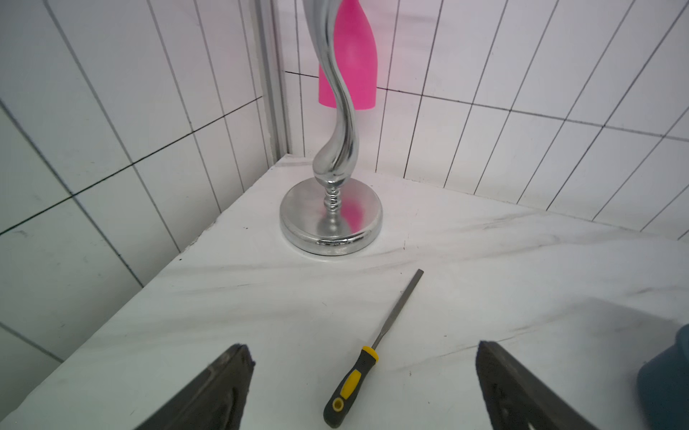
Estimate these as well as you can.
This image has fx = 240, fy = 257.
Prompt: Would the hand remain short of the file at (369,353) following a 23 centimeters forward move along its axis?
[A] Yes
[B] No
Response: [B]

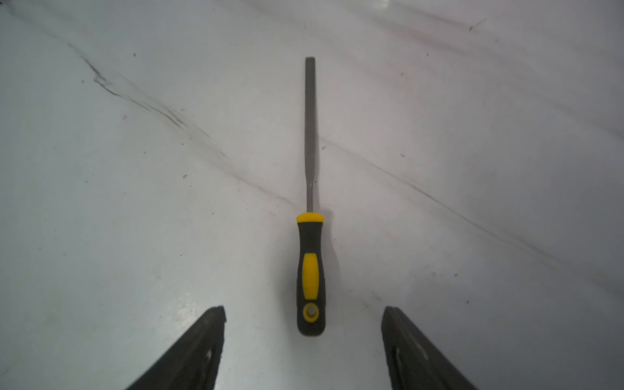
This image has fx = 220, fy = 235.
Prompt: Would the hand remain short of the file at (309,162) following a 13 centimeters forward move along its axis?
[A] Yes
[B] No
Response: [B]

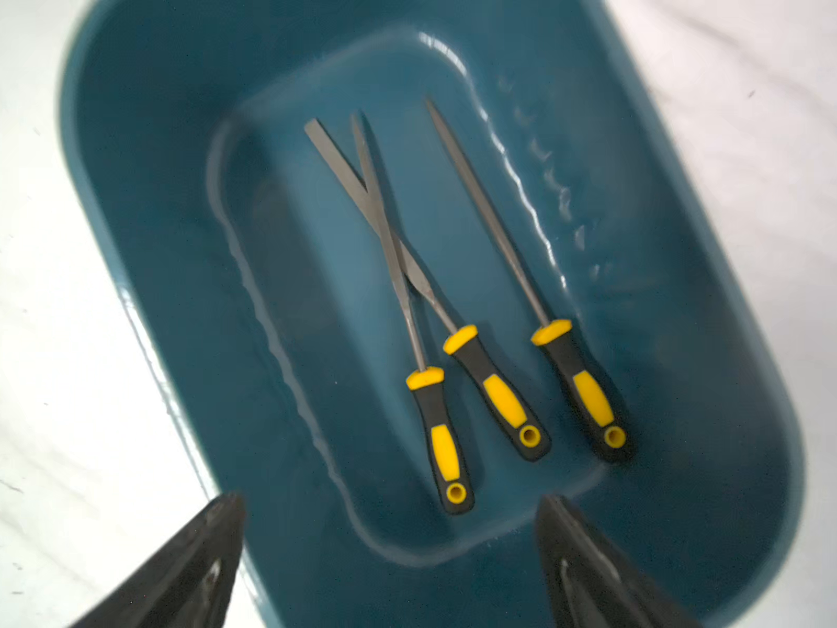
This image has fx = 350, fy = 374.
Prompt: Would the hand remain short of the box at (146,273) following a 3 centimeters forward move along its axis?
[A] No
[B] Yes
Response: [B]

